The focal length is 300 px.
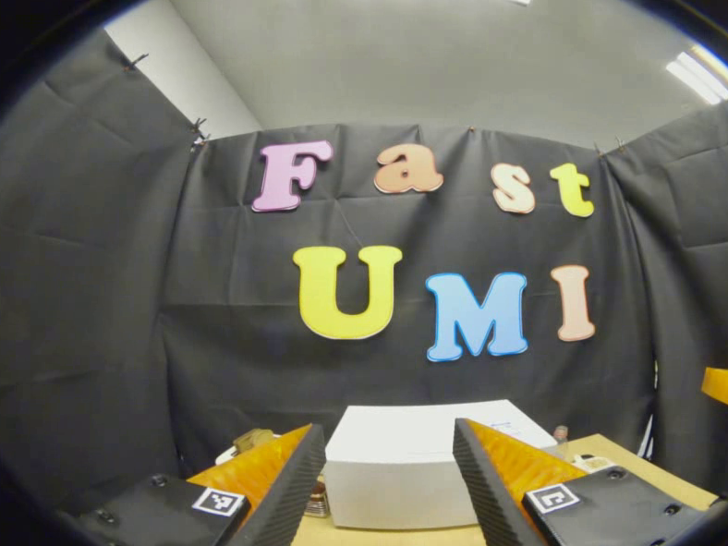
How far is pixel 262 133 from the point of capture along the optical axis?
3.715ft

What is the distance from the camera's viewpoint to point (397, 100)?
173.8cm

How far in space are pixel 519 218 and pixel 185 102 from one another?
181.5 centimetres

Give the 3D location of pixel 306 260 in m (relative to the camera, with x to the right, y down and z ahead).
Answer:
(-0.190, -0.049, 0.958)

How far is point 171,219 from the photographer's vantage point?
90.6 cm

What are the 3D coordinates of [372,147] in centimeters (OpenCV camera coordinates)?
(2.8, -59.7, 113.3)

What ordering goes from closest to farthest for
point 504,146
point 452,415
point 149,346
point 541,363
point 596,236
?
point 452,415 → point 149,346 → point 541,363 → point 596,236 → point 504,146

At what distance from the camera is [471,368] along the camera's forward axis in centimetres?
86.9

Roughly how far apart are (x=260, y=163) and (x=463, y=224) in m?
0.847

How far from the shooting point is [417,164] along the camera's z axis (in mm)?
1092

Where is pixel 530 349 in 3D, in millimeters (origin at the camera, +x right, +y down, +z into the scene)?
(572, 294, 867)

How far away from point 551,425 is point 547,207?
0.982 m

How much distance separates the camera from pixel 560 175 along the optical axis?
42.77 inches

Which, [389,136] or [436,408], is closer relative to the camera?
[436,408]

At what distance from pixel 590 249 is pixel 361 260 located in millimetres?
951

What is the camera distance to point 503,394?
826 mm

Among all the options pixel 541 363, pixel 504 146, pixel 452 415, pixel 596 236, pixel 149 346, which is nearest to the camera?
pixel 452 415

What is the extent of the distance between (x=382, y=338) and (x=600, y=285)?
0.909m

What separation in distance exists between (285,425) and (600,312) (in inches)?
48.55

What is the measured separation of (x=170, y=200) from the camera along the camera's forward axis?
906 millimetres

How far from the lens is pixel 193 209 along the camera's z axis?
963 mm

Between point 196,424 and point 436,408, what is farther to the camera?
point 196,424

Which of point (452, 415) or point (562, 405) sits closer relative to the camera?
point (452, 415)
